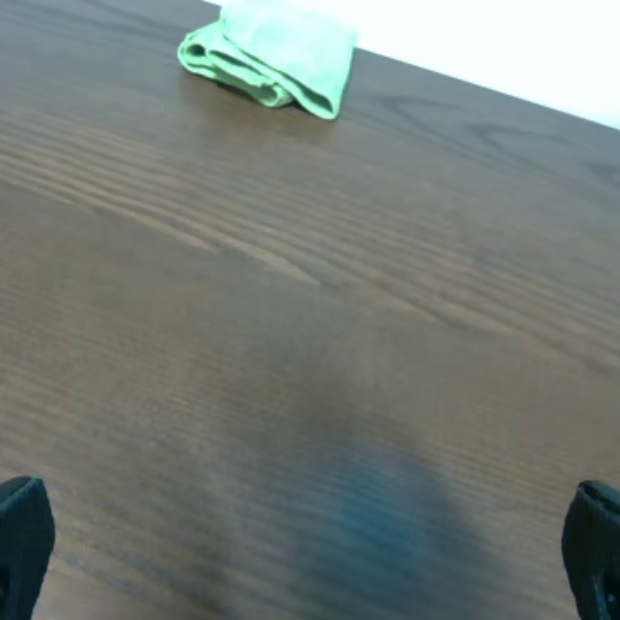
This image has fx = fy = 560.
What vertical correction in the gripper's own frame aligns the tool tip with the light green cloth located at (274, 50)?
6.3cm up
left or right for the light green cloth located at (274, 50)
left
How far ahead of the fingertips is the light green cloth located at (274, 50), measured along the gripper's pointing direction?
about 40.9cm
